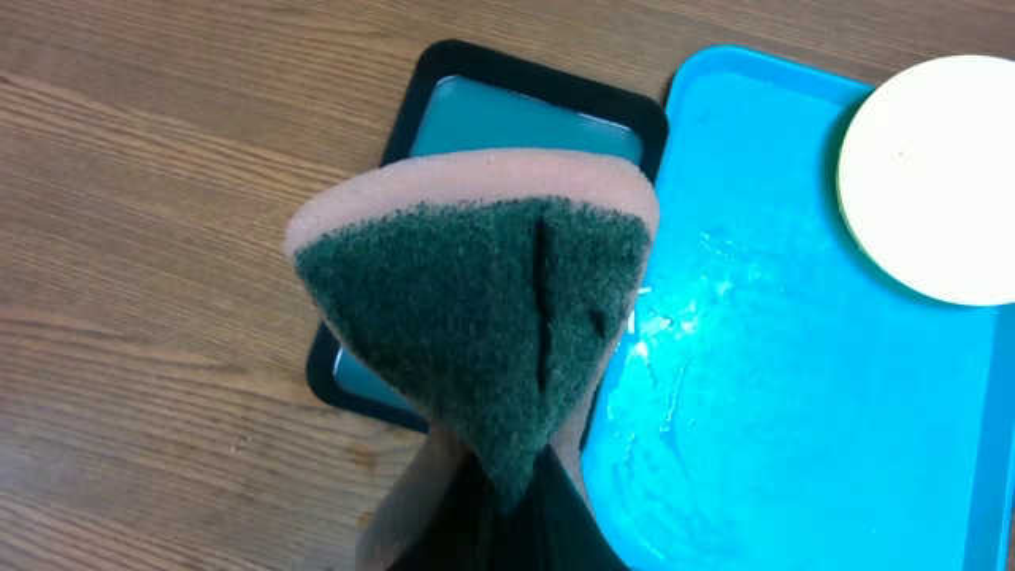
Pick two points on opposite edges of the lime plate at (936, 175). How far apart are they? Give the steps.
Real size: about 17.9 cm
Edge pixels: (925, 62), (925, 294)
Size in the image = 294 - 62 = 232 px
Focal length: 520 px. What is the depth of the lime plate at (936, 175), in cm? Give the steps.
Distance = focal length * real size / size in the image = 520 * 17.9 / 232 = 40.1 cm
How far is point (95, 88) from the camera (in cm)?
39.8
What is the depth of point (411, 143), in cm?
39.1
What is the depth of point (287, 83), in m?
0.404
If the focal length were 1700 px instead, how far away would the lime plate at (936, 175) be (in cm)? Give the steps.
Distance = focal length * real size / size in the image = 1700 * 17.9 / 232 = 131.2 cm
